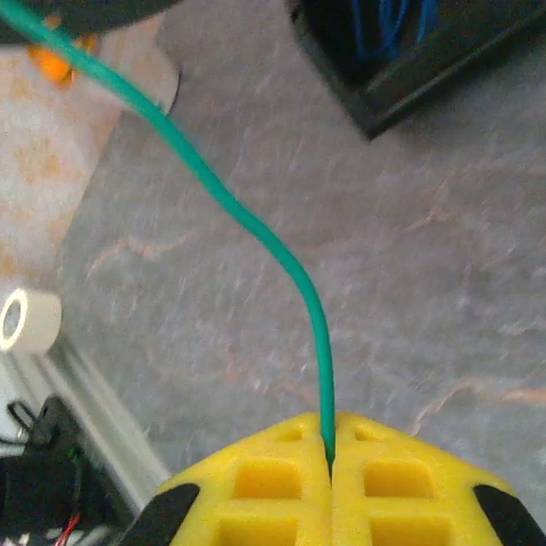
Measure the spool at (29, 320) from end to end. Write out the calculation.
True size ≈ 6.7 cm
Edges: (25, 353), (34, 290)
Size in the image = sqrt((34 - 25)^2 + (353 - 290)^2) = 64 px
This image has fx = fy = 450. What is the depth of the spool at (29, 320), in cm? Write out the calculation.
Depth = focal length * true size / size in the image = 450 * 6.7 / 64 = 47.1 cm
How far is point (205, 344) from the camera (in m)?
0.336
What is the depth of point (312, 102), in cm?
33.2
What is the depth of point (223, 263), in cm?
34.7
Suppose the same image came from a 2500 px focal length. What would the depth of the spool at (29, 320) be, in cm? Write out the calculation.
Depth = focal length * true size / size in the image = 2500 * 6.7 / 64 = 261.7 cm
